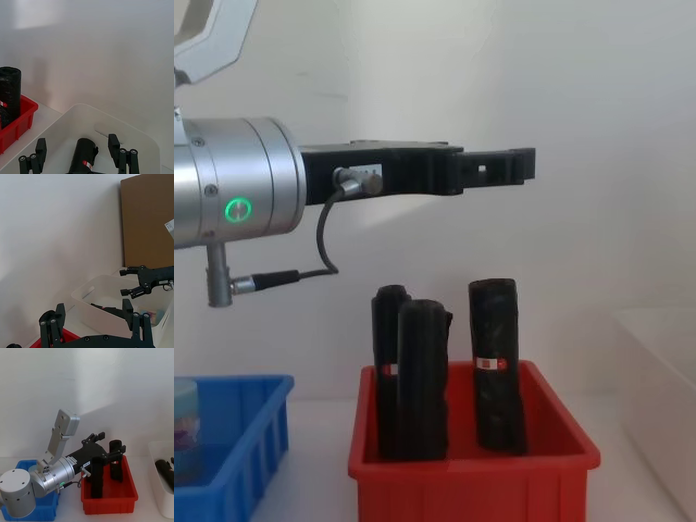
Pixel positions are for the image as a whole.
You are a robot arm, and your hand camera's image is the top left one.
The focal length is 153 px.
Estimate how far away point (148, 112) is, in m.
0.368
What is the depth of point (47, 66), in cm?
45.2
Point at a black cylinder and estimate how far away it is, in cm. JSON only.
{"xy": [84, 155], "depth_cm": 32.5}
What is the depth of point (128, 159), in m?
0.141
